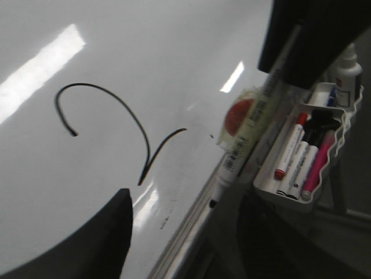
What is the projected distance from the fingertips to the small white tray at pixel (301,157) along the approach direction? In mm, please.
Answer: 294 mm
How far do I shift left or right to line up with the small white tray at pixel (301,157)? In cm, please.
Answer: Right: 18.1 cm
